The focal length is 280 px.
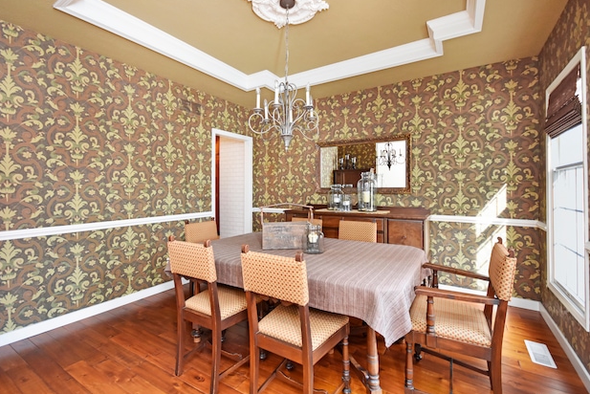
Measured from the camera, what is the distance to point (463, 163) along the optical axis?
10.8 ft

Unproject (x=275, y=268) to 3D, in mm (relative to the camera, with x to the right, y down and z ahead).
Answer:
(-100, 377, 1471)

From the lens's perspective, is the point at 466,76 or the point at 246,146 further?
the point at 246,146

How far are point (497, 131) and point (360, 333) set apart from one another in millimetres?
2691

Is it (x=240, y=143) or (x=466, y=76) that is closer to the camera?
(x=466, y=76)

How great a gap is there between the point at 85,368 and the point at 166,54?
2916mm

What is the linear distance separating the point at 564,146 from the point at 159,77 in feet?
14.3

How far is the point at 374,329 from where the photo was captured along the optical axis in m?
1.42

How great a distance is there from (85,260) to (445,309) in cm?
334

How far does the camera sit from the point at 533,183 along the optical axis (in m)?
2.95

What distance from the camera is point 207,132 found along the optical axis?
13.7ft

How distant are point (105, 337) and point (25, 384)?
2.01ft

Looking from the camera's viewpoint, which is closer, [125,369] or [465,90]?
[125,369]

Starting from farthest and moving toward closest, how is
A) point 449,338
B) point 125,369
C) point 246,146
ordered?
point 246,146 > point 125,369 > point 449,338

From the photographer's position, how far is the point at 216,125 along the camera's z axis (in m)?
4.32

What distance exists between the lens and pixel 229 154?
541 centimetres

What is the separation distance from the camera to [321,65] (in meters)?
3.52

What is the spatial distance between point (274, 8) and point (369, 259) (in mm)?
2244

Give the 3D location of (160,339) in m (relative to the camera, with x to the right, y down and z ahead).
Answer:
(-1.18, 1.24, 2.45)

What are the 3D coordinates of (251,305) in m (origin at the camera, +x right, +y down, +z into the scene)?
(-0.25, 0.63, 1.62)

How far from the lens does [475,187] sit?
3.24m

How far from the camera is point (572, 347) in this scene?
2.02m

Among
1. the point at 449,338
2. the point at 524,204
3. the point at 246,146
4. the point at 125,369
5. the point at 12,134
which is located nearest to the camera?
the point at 449,338
